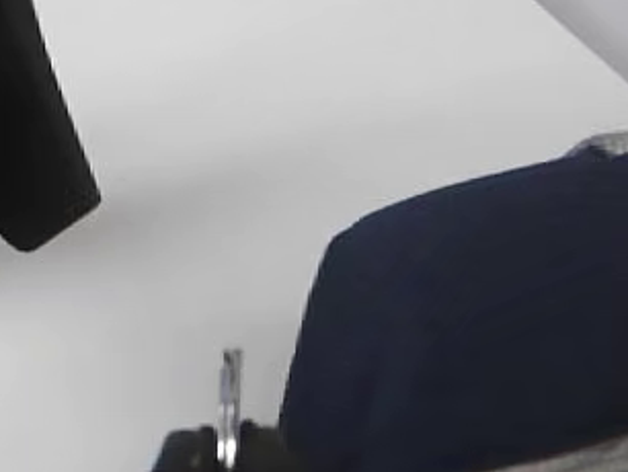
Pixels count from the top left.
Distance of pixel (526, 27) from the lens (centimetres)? ~67.4 centimetres.
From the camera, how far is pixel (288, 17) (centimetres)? ~69.0 centimetres.
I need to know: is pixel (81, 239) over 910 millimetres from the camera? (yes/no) No.
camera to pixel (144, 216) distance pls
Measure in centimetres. ~54.2 centimetres.
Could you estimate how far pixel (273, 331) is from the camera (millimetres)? ~481 millimetres.
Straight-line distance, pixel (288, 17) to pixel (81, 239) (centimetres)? ~24.3 centimetres.
